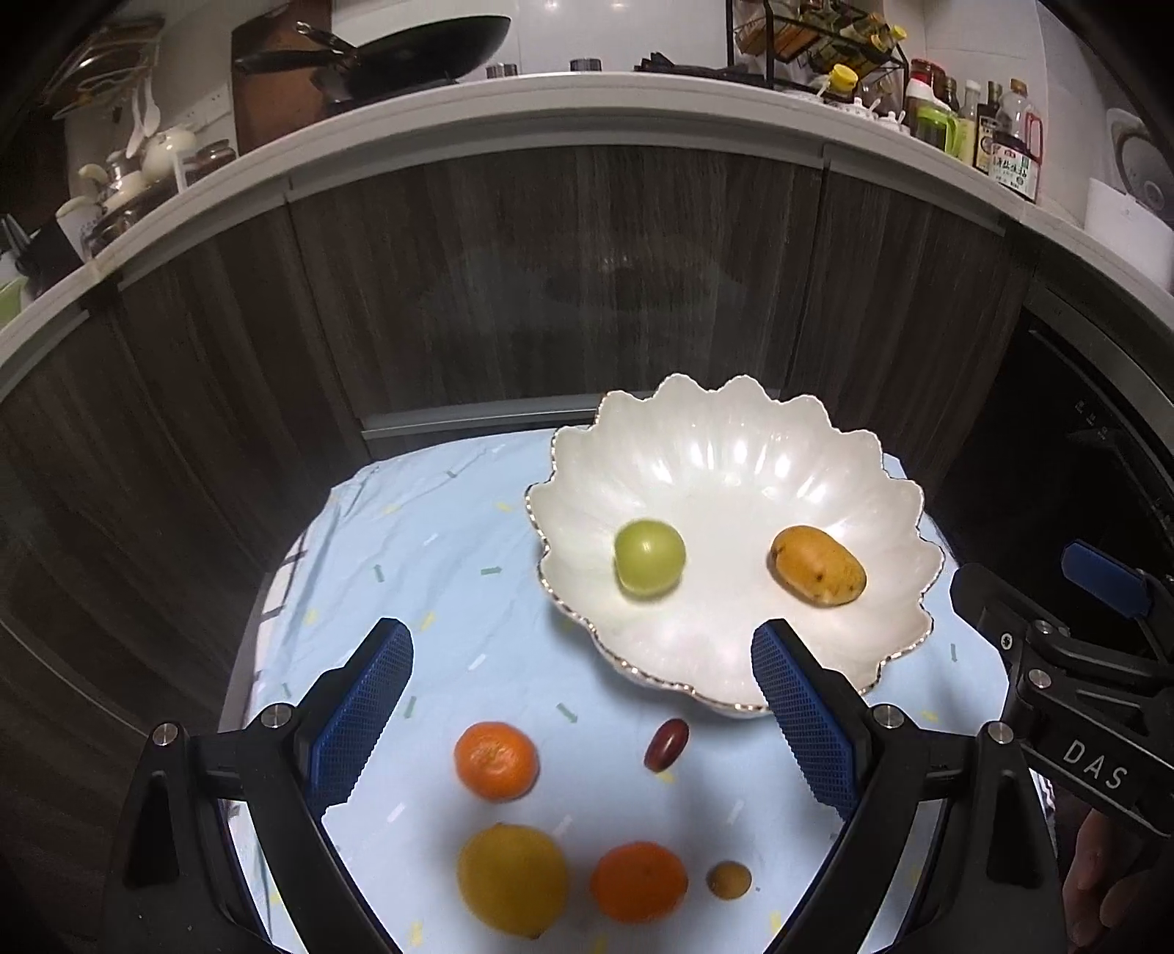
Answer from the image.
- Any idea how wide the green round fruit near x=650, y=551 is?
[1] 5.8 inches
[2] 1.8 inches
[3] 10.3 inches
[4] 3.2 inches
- 2
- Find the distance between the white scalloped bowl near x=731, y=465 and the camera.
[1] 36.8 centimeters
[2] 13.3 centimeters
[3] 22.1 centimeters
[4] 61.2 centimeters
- 1
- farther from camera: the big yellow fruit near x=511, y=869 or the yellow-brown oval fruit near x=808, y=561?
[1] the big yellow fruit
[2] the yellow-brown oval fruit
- 2
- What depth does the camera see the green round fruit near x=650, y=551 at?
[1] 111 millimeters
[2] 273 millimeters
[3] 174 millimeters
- 2
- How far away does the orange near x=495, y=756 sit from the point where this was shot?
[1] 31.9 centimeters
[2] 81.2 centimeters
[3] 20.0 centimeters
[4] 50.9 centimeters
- 3
